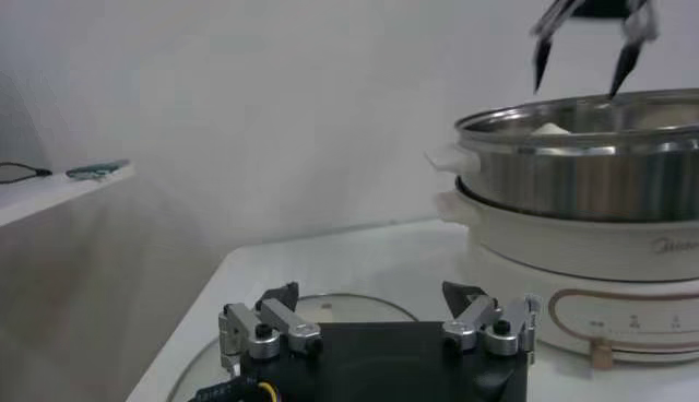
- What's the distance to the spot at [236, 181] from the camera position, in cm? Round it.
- Approximately 71 centimetres.
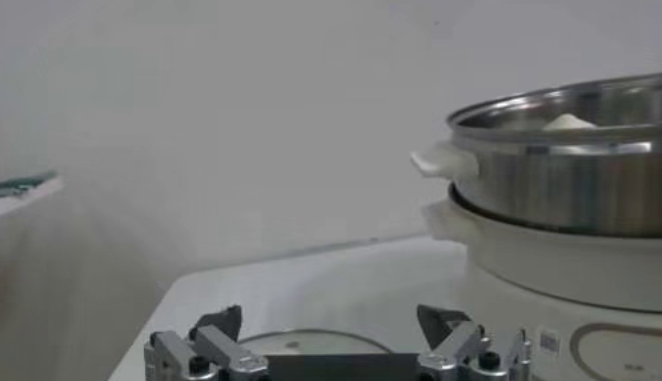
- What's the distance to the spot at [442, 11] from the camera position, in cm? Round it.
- Approximately 65 centimetres.
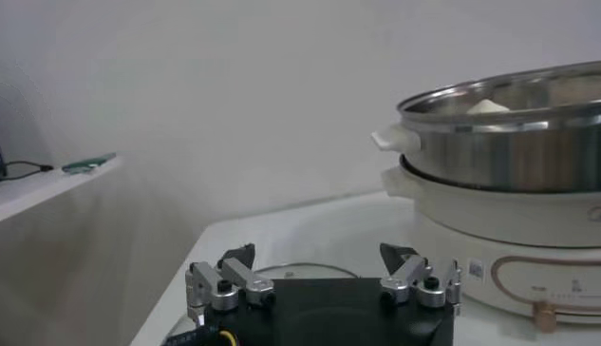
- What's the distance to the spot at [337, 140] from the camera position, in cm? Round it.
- Approximately 68 centimetres.
